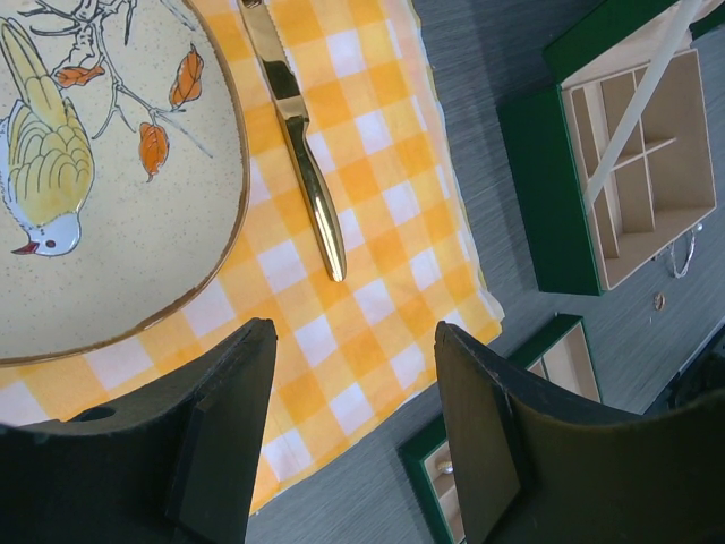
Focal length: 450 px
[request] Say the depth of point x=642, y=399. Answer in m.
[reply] 0.524m
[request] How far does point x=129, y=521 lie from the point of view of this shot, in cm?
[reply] 6.0cm
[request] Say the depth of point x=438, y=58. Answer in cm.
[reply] 33.7cm
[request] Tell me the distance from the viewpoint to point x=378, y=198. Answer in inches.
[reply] 12.1in
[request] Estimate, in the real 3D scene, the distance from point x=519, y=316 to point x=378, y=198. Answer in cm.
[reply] 18.1cm
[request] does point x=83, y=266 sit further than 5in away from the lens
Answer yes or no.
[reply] yes
